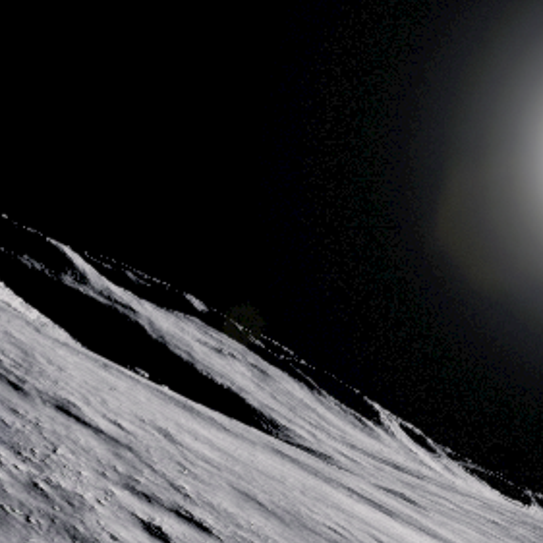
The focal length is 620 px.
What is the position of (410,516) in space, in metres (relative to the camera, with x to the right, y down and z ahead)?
(11.72, 21.68, 54.95)

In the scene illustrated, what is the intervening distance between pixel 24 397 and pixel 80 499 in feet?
10.0

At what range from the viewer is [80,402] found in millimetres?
9279

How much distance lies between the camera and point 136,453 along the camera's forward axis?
795 cm

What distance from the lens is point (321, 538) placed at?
910 centimetres

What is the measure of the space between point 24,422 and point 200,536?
2.36 m

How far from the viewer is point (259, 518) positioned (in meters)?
8.13

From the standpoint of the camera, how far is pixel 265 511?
885 centimetres

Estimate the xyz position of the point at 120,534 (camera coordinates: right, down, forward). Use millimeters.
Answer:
(-1237, 2198, 4751)

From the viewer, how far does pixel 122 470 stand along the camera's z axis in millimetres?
6729

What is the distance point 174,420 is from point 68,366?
9.84 ft

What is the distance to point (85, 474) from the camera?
582cm

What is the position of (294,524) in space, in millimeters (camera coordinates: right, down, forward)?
(329, 3798, 9016)

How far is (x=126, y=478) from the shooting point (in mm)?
6499

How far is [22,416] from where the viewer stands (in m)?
6.63
